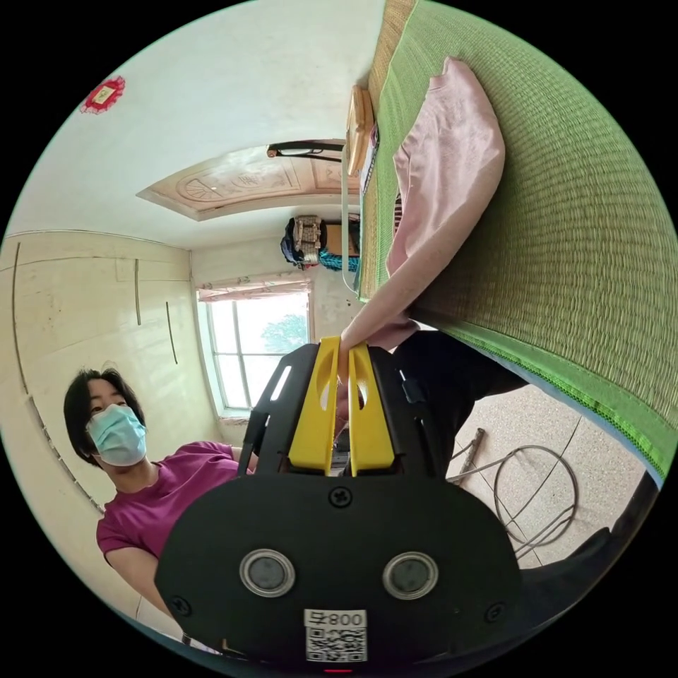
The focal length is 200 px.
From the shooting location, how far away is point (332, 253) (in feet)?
9.343

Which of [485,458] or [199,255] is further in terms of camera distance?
[199,255]

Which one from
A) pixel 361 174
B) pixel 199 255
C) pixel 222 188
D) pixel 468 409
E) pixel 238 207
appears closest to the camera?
pixel 468 409

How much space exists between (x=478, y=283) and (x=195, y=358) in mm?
5131

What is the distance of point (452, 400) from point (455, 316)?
20.8cm

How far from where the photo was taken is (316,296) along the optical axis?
149.41 inches

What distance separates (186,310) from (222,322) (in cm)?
90.1

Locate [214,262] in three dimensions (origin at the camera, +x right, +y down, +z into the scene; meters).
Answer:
(-2.686, -1.746, 3.483)

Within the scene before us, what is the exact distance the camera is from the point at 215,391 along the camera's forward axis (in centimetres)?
442.5

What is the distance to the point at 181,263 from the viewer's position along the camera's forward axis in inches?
124.44

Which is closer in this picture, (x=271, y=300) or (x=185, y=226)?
(x=185, y=226)

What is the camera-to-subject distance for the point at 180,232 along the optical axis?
2381 mm

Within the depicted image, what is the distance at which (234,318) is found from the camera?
13.243 ft

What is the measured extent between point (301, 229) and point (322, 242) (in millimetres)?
376

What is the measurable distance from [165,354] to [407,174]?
4.479 m

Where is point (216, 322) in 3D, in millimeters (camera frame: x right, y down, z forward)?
(-2920, -531, 4089)

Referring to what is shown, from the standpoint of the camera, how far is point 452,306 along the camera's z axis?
265mm

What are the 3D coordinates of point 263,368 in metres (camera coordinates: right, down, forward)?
(-1.840, 0.547, 4.473)

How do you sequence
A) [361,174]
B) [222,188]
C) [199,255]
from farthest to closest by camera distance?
[199,255]
[222,188]
[361,174]

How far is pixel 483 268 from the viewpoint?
0.192 m

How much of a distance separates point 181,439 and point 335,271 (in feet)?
15.838

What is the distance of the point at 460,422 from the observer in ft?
1.321

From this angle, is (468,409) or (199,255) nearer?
(468,409)
